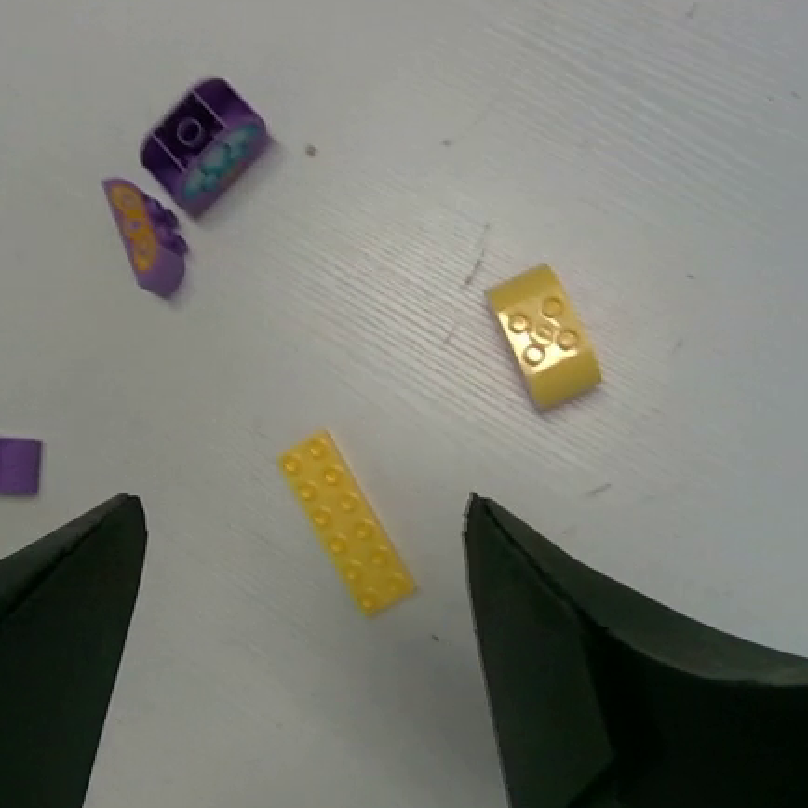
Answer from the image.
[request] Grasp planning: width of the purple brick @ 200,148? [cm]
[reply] approx. 6 centimetres
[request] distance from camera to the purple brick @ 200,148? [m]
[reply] approx. 0.37 metres
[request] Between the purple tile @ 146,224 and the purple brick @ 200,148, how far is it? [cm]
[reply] approx. 5 centimetres
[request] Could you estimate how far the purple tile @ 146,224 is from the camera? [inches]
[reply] approx. 15 inches
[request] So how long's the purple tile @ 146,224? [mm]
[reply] approx. 61 millimetres
